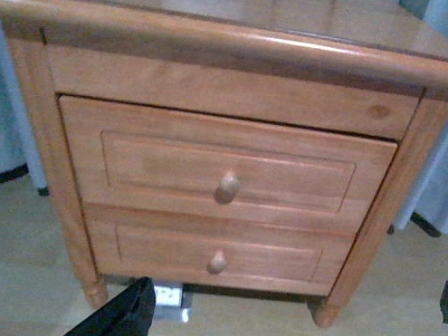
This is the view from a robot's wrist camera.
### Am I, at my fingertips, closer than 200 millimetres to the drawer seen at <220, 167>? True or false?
False

